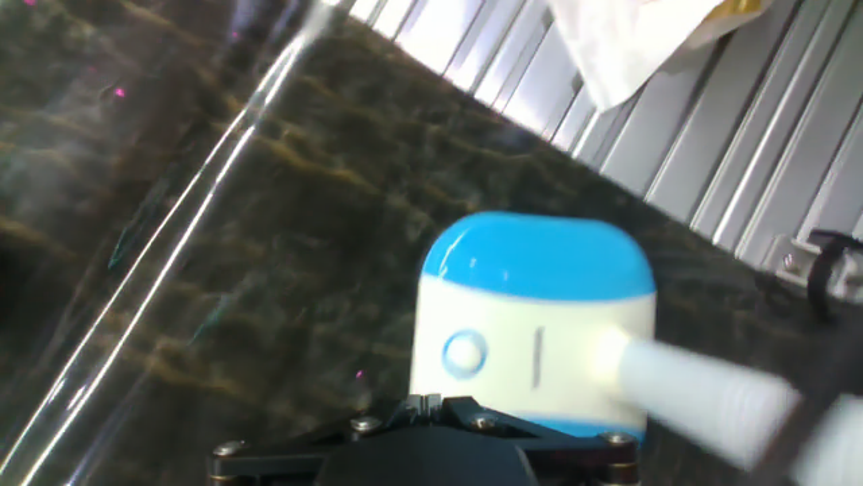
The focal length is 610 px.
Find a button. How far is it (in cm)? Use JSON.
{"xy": [465, 348], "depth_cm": 37.5}
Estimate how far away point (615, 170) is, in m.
0.428
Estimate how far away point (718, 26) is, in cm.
39.1
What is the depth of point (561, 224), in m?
0.401
